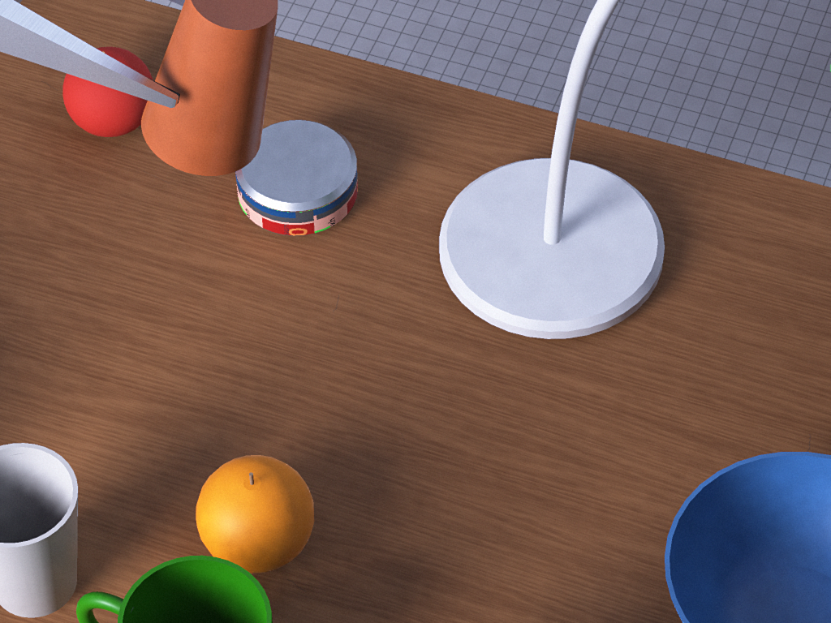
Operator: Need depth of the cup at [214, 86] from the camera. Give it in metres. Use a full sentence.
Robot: From where the picture was taken, the cup at [214, 86] is about 1.49 meters away.
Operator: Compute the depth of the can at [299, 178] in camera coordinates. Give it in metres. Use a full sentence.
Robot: From the viewpoint of this photo, the can at [299, 178] is 1.81 meters away.
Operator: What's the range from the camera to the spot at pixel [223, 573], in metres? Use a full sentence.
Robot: The spot at pixel [223, 573] appears at a camera distance of 1.56 meters.
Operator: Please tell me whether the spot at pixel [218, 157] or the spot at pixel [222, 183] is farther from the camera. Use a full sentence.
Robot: Of the two, the spot at pixel [218, 157] and the spot at pixel [222, 183], the farther is the spot at pixel [222, 183].
